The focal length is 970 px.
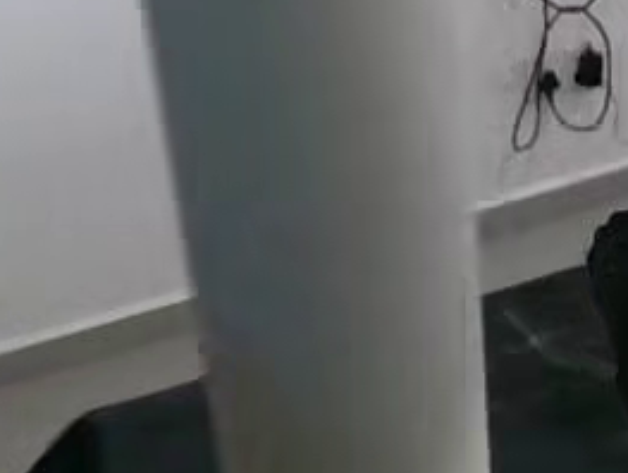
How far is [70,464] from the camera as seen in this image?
314mm

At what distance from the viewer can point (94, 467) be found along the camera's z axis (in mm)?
312

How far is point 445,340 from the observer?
0.094 meters

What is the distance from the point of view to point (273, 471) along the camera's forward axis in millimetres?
101

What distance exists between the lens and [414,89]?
0.269ft

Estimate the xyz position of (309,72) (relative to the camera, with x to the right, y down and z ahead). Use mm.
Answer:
(0, -13, 79)

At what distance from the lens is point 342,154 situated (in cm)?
8.2

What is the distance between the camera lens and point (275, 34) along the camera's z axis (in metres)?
0.078

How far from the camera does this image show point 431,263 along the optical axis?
8.9cm

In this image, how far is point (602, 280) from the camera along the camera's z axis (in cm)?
10.6
